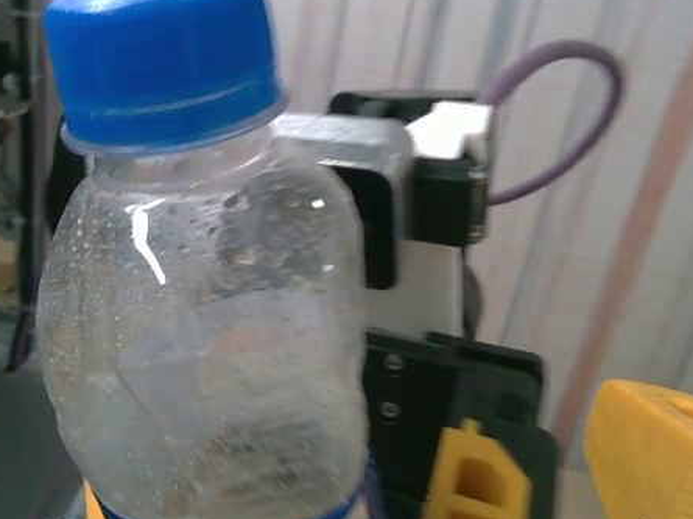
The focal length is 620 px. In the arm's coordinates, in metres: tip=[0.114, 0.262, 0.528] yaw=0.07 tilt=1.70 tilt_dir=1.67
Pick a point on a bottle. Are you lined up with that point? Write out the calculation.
Bottle: pixel (203, 290)
Spot straight below the gripper: (278, 407)
Error right in the image ≈ -0.014 m
Error up in the image ≈ -0.008 m (measured parallel to the ground, though from here the point appears above the landing spot)
Image right, in the arm's axes = (cos(yaw), sin(yaw)) = (cos(0.07), sin(0.07)) = (0.998, 0.070)
Image up, in the arm's axes = (-sin(yaw), cos(yaw)) = (-0.070, 0.998)
Move = error right × image right + error up × image up = -0.014 × (0.998, 0.070) + (-0.008) × (-0.070, 0.998) = (-0.013, -0.009) m
Target = tip + move = (0.114, 0.262) + (-0.013, -0.009) = (0.101, 0.253) m
Length of the move = √((-0.013)² + (-0.009)²) = 0.016 m
Lined up (within 0.02 m)? 0.016 < 0.02, so yes
